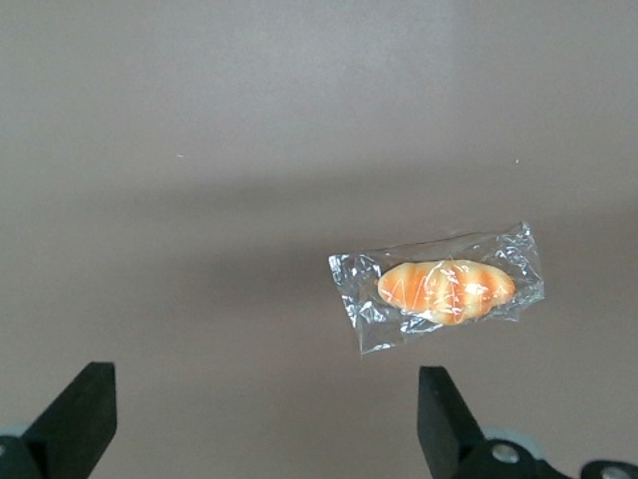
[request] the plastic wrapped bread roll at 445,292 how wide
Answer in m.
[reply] 0.061 m.
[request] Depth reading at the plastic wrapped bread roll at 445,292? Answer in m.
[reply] 0.486 m.
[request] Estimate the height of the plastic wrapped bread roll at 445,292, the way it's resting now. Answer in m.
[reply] 0.039 m.
